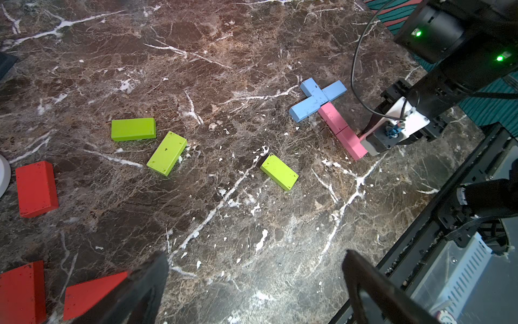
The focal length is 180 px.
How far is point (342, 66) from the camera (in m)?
0.45
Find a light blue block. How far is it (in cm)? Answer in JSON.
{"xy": [335, 89], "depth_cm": 39.8}
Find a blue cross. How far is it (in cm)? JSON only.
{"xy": [319, 97], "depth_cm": 37.9}
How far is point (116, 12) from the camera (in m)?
0.36
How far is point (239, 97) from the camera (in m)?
0.35
